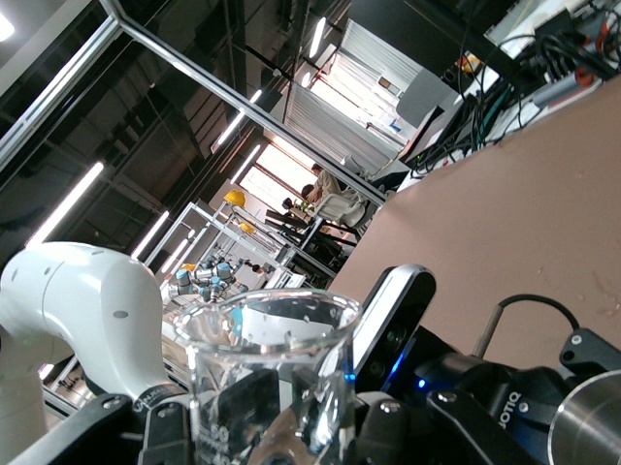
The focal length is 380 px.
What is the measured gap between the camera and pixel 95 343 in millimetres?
330

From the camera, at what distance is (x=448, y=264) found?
0.61 m

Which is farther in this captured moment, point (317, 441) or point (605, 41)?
point (605, 41)

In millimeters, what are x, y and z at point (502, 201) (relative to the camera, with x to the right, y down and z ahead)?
(294, -51, 579)

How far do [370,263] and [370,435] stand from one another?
3.111 feet

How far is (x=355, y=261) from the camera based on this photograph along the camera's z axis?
121.7cm

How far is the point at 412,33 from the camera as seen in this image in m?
0.95

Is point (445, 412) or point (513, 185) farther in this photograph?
point (513, 185)

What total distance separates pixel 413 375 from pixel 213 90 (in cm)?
132.7

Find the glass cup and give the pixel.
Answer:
(268,373)

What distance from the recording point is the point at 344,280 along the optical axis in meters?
1.17

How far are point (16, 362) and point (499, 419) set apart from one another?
506 mm

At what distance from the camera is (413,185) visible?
1150 millimetres

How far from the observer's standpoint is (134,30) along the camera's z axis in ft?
4.17

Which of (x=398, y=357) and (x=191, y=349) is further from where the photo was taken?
(x=398, y=357)

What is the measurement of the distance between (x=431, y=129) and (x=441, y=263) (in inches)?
28.76

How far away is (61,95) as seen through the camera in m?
1.27

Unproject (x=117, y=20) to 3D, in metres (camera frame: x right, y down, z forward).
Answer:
(-0.662, -0.727, 1.264)
